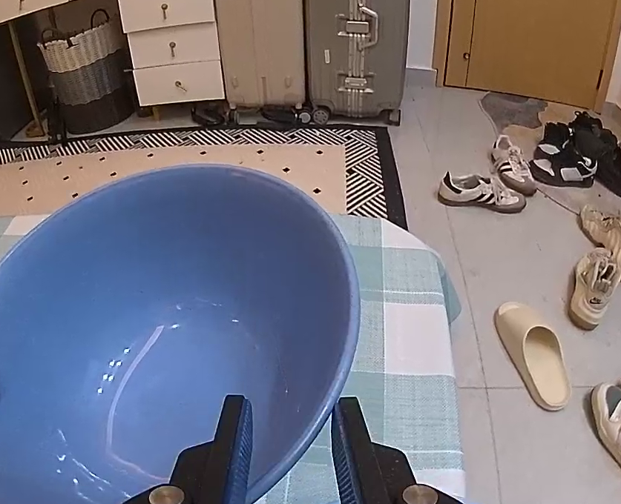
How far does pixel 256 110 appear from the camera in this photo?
5.869 feet

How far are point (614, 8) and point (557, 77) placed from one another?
22.41 inches

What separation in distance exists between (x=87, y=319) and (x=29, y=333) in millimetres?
30

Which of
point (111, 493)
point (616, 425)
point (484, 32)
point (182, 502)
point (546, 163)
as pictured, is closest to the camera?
point (182, 502)

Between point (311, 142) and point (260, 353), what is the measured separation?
5.035ft

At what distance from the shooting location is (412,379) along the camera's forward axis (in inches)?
13.75

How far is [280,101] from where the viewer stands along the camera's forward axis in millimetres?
1750

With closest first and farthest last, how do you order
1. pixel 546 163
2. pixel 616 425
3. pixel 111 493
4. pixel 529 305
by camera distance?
pixel 111 493
pixel 616 425
pixel 529 305
pixel 546 163

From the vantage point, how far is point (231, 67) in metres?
1.66

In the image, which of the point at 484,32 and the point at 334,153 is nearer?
the point at 334,153

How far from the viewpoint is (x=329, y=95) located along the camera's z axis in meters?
1.71

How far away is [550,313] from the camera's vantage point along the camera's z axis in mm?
1030

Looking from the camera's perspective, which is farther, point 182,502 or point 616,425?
point 616,425

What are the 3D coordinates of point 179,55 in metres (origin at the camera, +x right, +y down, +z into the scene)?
(-0.507, -0.791, 1.642)

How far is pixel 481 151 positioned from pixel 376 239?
4.476 ft

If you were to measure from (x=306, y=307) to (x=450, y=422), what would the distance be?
0.21m

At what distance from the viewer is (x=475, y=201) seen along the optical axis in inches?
53.04

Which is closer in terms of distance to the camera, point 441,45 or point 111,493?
point 111,493

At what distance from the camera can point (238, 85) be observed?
1.71m

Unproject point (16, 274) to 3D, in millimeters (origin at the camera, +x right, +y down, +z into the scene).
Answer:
(-128, 7, 169)

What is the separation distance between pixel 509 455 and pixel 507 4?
2.09 meters

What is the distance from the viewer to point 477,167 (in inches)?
61.24

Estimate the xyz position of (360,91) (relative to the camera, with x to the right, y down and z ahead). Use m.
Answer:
(0.194, -0.622, 1.680)
